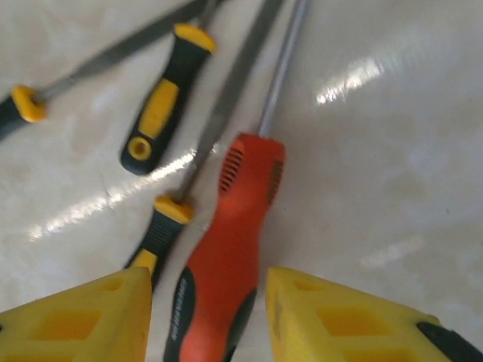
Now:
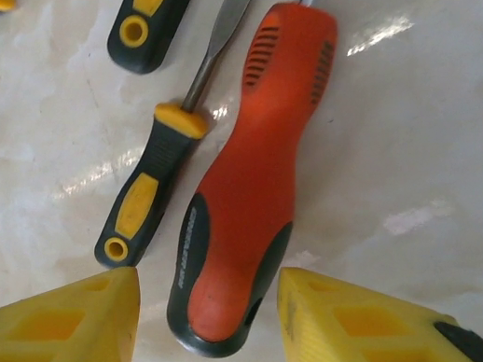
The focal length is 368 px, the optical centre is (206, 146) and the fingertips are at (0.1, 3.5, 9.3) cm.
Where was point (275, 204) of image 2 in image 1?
[243, 277]
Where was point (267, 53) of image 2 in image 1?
[235, 169]
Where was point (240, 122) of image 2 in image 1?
[217, 217]
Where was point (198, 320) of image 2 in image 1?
out of view
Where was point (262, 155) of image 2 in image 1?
[233, 241]
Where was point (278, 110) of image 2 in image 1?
[244, 209]
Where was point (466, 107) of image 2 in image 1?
[379, 201]
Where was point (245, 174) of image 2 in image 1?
[221, 255]
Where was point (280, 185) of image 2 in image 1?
[246, 262]
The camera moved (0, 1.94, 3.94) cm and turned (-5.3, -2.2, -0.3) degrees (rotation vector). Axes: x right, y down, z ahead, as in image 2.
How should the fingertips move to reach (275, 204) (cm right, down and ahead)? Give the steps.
In image 1: (243, 277)
Lens distortion: small
Corrected for the turn = (243, 277) rotated by (5.3, 2.2, 0.3) degrees = (256, 240)
Shift in y = 240 − 204 = 36 px
Pixels from centre = 240 − 146 = 94 px
Depth = (focal length × move down − pixels from centre × move ahead) / shift = (368 × 1.94 − 94 × 3.94) / 36 = (713.92 − 370.36) / 36 = 343.56 / 36 = 9.5 cm
Right of the camera = (x − centre x) × depth / focal length = (275 − 206) × 9.5 / 368 = 1.8 cm
Down from the camera = (y − centre y) × depth / focal length = (204 − 146) × 9.5 / 368 = 1.5 cm
From the fingertips = (right, down, depth) − fingertips = (1.8, 1.5, 9.5) − (0.1, 3.5, 9.3) = (1.7, -2.0, 0.2) cm
Is that point where the fingertips would close? maybe
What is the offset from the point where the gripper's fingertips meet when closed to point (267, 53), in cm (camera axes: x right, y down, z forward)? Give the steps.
In image 1: (235, 169)
Lens distortion: small
Corrected for the turn = (235, 169) rotated by (5.3, 2.2, 0.3) degrees = (249, 135)
Shift in y = 135 − 53 = 82 px
Pixels from centre = 135 − 146 = -11 px
Depth = (focal length × move down − pixels from centre × move ahead) / shift = (368 × 1.94 − (-11) × 3.94) / 82 = (713.92 − (-43.34)) / 82 = 757.26 / 82 = 9.2 cm
Right of the camera = (x − centre x) × depth / focal length = (267 − 206) × 9.2 / 368 = 1.5 cm
Down from the camera = (y − centre y) × depth / focal length = (53 − 146) × 9.2 / 368 = -2.3 cm
From the fingertips = (right, down, depth) − fingertips = (1.5, -2.3, 9.2) − (0.1, 3.5, 9.3) = (1.4, -5.8, -0.1) cm
Is that point where the fingertips would close? no
